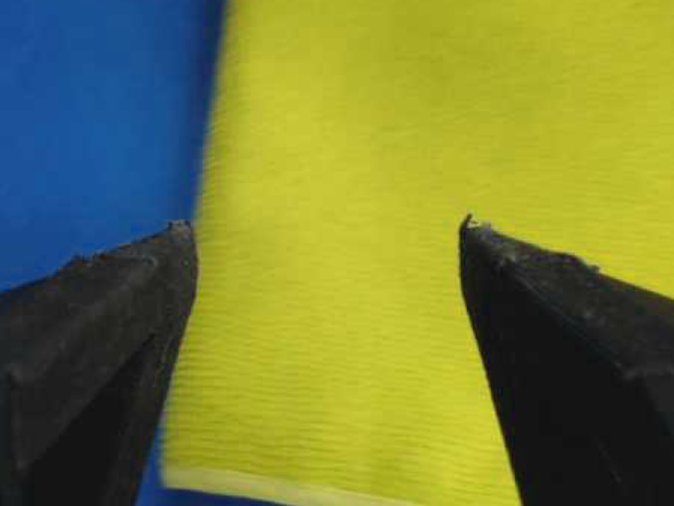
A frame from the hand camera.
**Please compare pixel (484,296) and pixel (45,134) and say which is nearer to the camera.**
From the camera's viewpoint, the closer of pixel (484,296) and pixel (45,134) is pixel (484,296).

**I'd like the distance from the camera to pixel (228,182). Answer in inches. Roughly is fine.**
Relative to the camera, pixel (228,182) sits at a depth of 9 in.

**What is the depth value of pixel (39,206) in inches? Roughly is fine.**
The camera sees pixel (39,206) at a depth of 9 in.

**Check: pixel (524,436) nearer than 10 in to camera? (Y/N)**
Y

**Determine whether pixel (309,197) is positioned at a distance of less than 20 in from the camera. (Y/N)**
Y

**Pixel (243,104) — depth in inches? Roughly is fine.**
The distance from the camera to pixel (243,104) is 9 in.

